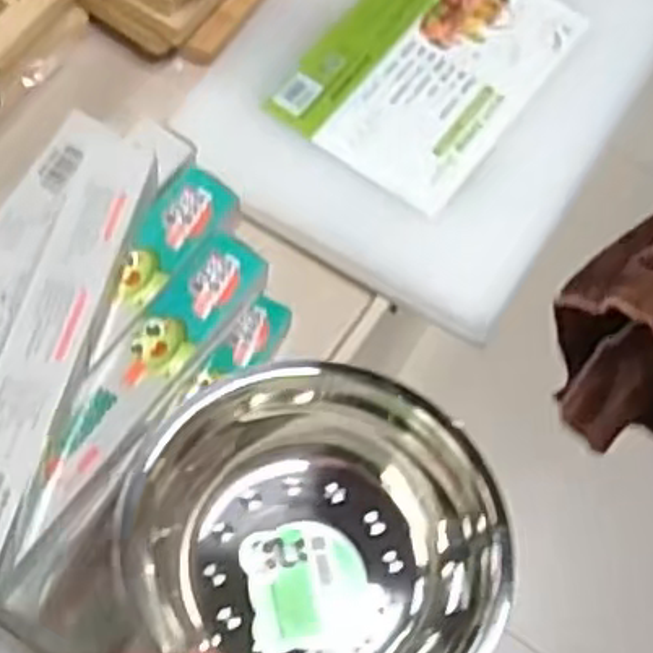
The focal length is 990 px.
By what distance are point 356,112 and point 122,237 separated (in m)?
0.295

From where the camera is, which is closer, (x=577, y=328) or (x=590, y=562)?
(x=577, y=328)

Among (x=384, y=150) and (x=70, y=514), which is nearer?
(x=70, y=514)

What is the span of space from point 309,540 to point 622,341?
0.702ft

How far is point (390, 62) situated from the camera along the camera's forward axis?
0.875 m

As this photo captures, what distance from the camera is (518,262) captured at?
81.5 cm

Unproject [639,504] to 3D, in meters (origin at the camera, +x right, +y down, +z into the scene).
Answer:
(0.440, 0.252, 1.402)

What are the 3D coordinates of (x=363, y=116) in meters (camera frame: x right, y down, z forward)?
(0.031, -0.181, 0.856)

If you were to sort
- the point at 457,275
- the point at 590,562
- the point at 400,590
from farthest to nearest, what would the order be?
the point at 590,562 > the point at 457,275 > the point at 400,590

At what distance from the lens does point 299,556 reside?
1.771 feet

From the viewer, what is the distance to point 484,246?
812 mm

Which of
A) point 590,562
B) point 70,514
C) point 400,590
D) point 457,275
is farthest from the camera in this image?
point 590,562

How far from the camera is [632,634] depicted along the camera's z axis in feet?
4.619

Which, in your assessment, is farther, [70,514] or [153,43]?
[153,43]

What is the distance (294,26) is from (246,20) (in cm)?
4.5

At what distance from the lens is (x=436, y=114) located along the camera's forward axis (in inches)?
33.63

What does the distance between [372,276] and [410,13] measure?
0.825 feet

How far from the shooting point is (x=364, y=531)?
0.556 metres

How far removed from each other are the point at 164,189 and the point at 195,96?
189 millimetres

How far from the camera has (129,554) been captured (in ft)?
1.695

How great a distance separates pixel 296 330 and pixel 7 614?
0.321m

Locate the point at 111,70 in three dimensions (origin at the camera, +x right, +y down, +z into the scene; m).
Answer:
(-0.193, -0.228, 0.882)

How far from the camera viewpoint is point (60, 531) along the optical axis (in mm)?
647
